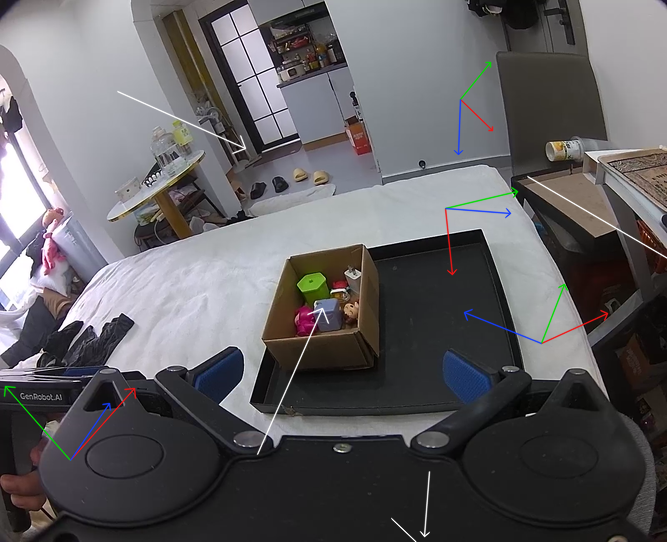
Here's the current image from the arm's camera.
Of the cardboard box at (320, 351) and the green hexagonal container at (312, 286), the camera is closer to the cardboard box.
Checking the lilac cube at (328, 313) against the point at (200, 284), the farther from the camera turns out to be the point at (200, 284).
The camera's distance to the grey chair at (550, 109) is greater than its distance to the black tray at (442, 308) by 183 mm.
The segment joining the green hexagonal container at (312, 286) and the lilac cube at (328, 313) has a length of 75 mm.
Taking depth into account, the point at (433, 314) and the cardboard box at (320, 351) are 200 mm apart.
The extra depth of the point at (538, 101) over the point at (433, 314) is 185 mm.
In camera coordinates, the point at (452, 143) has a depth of 1627 mm.
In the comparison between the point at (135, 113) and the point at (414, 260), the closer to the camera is the point at (414, 260).
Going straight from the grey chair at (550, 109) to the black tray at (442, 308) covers 758 mm.
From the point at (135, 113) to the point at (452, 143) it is 2052 mm.
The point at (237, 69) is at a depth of 2722 mm.
